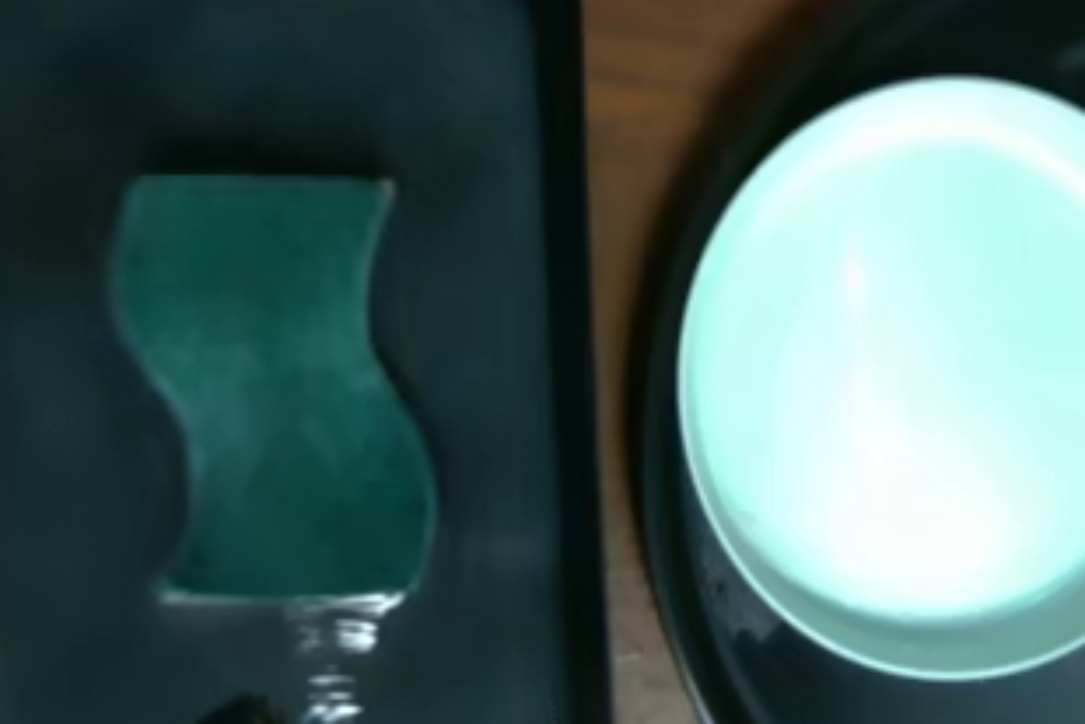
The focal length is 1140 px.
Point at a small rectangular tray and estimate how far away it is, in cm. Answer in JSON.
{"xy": [75, 40], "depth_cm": 31.6}
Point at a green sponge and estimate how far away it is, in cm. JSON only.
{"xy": [246, 250], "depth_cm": 29.9}
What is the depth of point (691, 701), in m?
0.36
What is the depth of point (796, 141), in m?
0.34
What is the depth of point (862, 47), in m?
0.36
